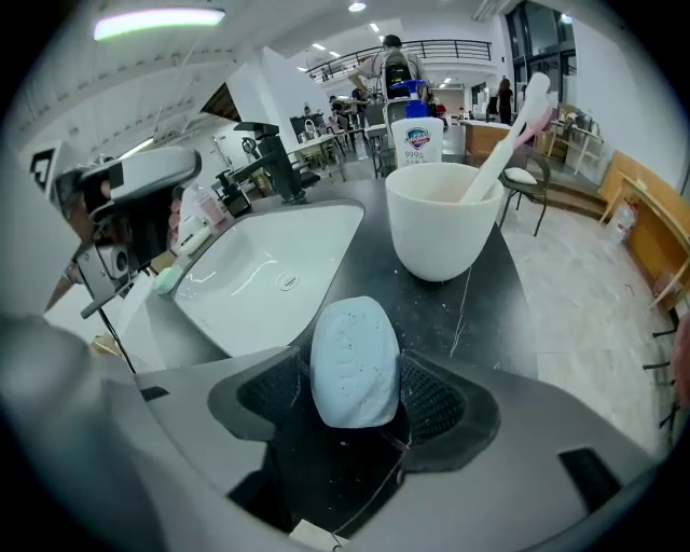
Find any worktop. Give the pixel, then the depth in cm. -> <474, 312>, 11 centimeters
Tell me if the surface at <347, 126> is beyond 700 centimeters from the camera. -> Nope.
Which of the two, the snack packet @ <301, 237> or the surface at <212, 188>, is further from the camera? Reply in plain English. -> This photo doesn't show any snack packet.
